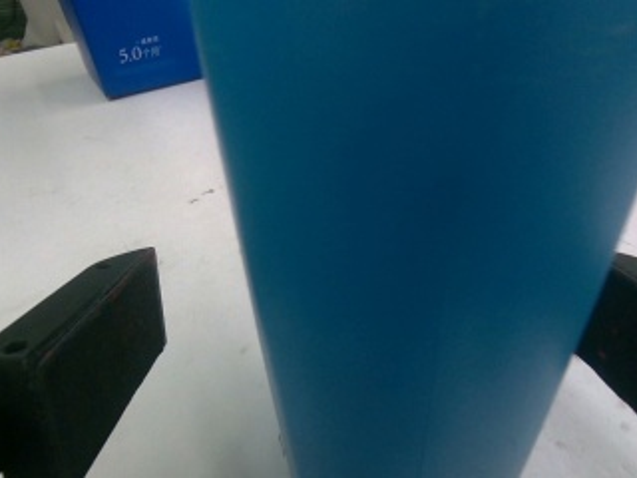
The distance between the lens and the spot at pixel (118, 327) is eight centimetres.
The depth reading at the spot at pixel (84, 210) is twenty-eight centimetres.
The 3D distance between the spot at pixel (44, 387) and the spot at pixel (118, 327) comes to two centimetres.
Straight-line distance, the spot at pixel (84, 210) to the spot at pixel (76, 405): twenty-four centimetres.
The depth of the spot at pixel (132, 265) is eight centimetres.
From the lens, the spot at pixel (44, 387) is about six centimetres away.
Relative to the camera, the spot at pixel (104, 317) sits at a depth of seven centimetres.
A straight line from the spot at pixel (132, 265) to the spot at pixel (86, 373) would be two centimetres long.
